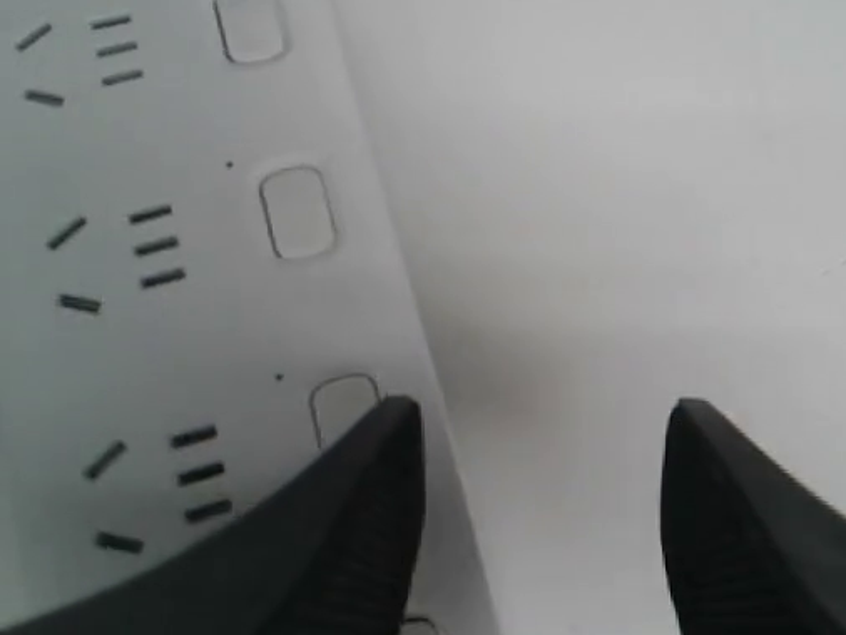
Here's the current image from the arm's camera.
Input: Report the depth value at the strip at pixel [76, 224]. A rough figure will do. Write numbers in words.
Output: Fourteen centimetres
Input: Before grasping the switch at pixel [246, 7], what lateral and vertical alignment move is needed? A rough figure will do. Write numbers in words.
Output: Six centimetres left, six centimetres up
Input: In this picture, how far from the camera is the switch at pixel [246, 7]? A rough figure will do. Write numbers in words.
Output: Sixteen centimetres
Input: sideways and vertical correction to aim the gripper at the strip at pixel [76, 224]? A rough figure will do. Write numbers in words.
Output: Eight centimetres left, three centimetres up
